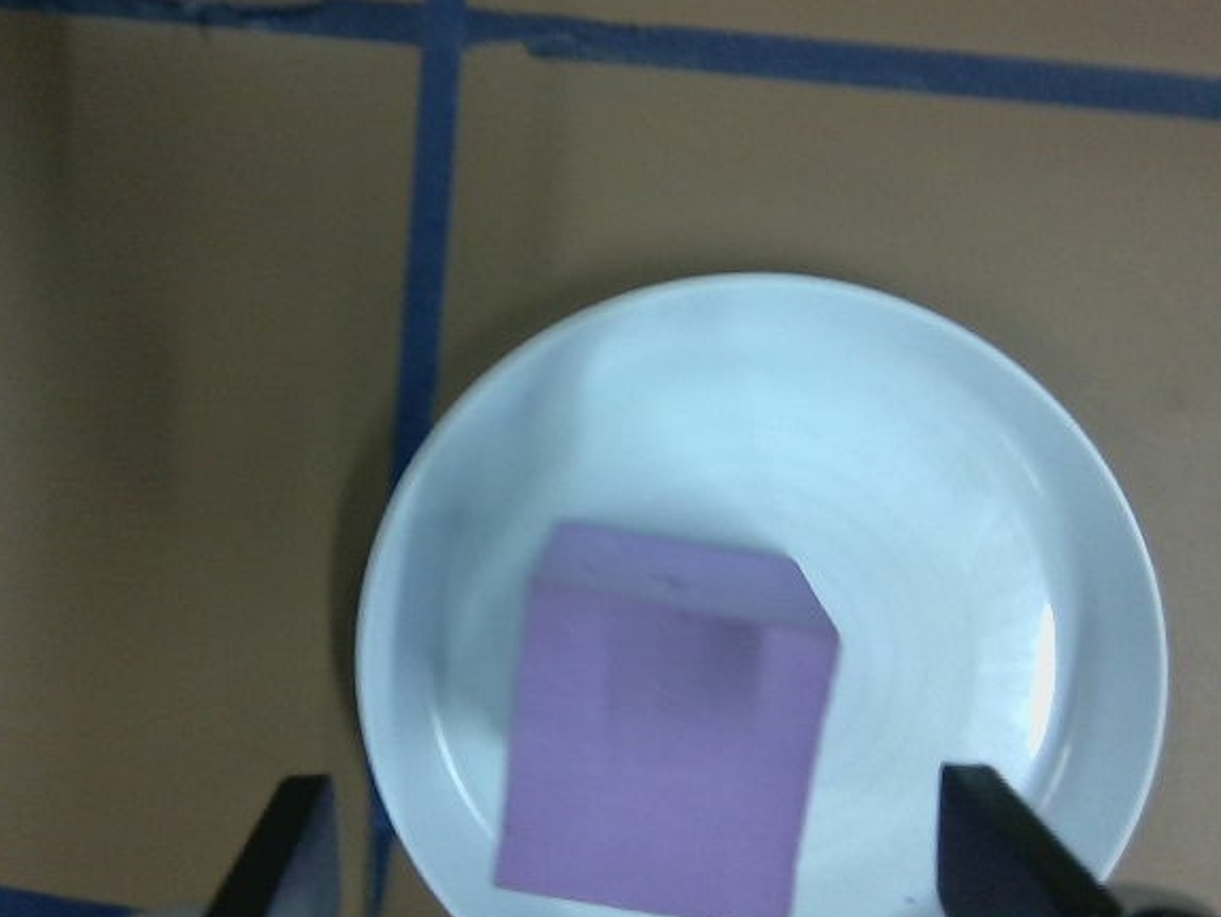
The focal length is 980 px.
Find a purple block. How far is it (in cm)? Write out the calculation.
Position in the image: (677, 658)
Edges: (517, 701), (815, 751)
Size in the image = √((815 - 517)² + (751 - 701)²) = 302 px
True size ≈ 5.5 cm
Distance from the camera = focal length · true size / size in the image = 980 · 5.5 / 302 = 17.8 cm
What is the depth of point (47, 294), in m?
0.252
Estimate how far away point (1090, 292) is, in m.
0.233
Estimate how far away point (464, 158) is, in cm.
24.1
